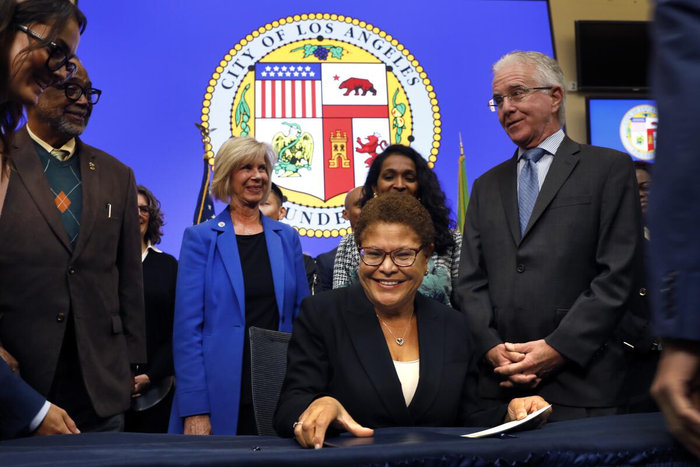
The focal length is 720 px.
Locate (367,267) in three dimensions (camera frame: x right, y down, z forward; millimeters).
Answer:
(52, 103, 2189)

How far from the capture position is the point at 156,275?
3721mm

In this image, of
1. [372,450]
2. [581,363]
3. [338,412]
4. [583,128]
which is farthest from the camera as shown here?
[583,128]

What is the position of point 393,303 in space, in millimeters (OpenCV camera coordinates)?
(129, 208, 2152)

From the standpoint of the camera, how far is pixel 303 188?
5281mm

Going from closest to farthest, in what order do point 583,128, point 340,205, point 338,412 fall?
point 338,412 < point 340,205 < point 583,128

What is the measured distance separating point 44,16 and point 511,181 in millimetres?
1648

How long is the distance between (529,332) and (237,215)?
1499 mm

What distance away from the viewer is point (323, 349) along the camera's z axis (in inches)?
79.3

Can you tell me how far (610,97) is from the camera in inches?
245

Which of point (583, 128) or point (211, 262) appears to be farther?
point (583, 128)

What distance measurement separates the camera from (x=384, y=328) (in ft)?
7.08

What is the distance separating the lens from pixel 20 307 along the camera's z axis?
2.24 metres

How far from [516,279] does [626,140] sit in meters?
4.26

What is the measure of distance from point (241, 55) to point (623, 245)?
3.70 metres

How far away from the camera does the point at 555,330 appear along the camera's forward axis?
2260 millimetres

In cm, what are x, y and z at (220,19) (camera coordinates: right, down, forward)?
(-95, -157, 531)

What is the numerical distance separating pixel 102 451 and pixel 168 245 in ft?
13.1

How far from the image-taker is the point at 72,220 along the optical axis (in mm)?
2395

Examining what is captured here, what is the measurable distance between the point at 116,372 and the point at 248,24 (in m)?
3.54

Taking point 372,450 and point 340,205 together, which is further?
point 340,205

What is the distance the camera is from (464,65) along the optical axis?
5473 millimetres

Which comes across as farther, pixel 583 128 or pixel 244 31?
pixel 583 128
